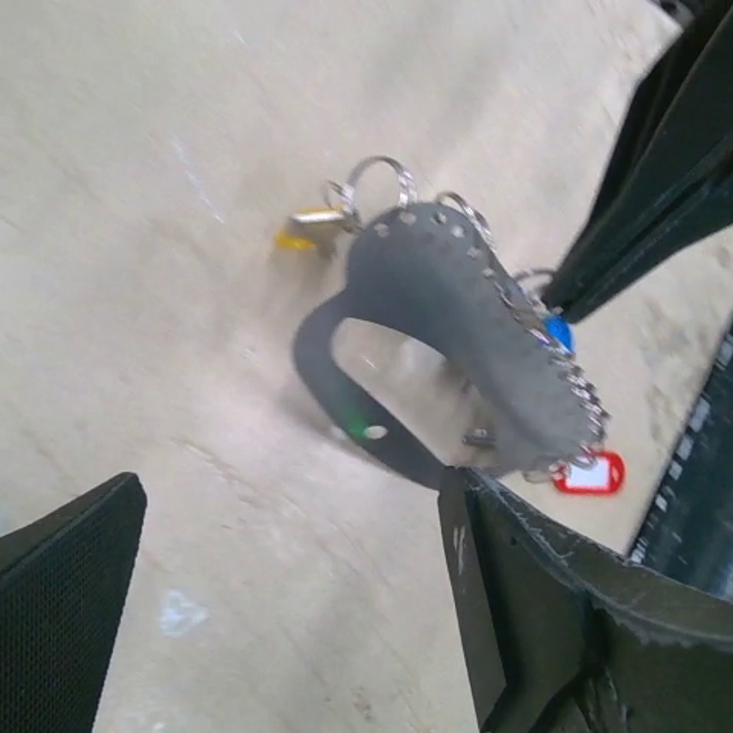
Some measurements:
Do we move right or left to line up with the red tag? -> Right.
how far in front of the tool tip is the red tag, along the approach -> 9.5 centimeters.
